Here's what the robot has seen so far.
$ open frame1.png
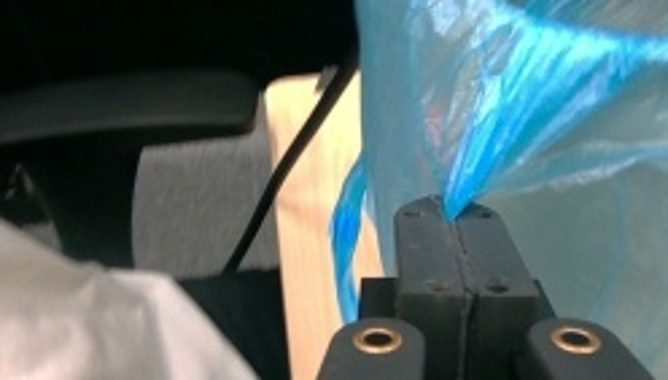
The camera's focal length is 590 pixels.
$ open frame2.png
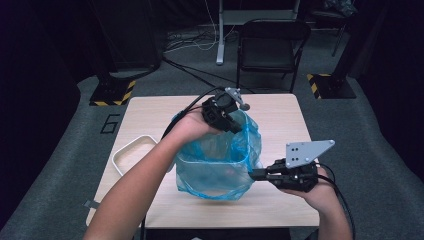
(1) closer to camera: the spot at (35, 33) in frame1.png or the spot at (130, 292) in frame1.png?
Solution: The spot at (130, 292) in frame1.png is nearer the lens.
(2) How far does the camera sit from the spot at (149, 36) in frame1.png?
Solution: Approximately 1314 millimetres.
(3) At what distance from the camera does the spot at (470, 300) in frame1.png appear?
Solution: That's 82 millimetres.
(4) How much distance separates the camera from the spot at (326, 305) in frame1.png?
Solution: 422 millimetres.
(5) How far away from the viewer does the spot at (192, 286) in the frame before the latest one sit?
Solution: About 548 millimetres.
